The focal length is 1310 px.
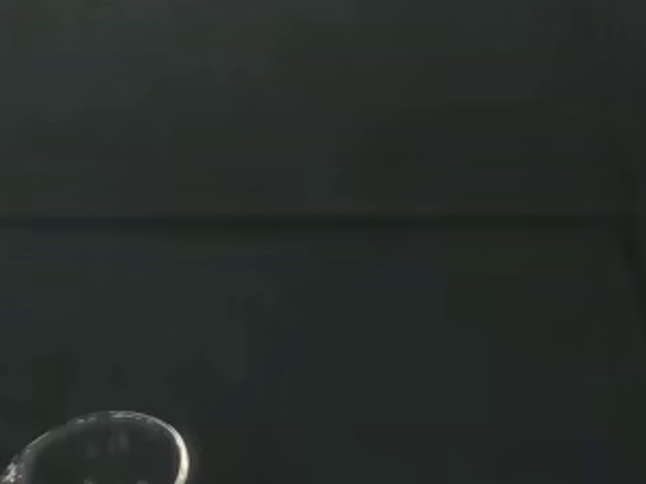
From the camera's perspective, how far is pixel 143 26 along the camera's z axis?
99.6 cm

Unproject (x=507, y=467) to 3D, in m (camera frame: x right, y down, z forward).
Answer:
(0.091, 0.113, 0.650)

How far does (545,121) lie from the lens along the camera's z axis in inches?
34.89

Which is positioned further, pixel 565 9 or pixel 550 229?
pixel 565 9

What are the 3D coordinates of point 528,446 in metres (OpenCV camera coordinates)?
(0.104, 0.104, 0.660)

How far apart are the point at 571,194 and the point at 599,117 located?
9.3 cm

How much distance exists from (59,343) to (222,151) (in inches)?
7.63

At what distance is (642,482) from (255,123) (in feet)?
1.255

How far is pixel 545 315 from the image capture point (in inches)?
28.97

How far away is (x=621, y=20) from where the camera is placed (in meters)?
0.989

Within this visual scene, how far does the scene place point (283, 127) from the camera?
88.9 centimetres

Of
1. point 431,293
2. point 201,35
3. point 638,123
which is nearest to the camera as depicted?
point 431,293

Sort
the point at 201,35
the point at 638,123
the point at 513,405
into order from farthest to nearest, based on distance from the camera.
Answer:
the point at 201,35
the point at 638,123
the point at 513,405

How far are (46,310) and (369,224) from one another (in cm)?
19.4

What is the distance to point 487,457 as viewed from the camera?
0.656 meters

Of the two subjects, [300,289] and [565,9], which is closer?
[300,289]

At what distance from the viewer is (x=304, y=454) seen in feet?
2.176

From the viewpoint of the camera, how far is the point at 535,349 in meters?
0.715

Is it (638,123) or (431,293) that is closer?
(431,293)

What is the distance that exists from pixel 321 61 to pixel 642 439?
16.13 inches

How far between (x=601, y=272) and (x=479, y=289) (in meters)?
0.075

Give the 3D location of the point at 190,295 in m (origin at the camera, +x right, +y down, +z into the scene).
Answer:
(-0.075, 0.031, 0.760)

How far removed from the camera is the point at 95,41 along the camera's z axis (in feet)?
3.220
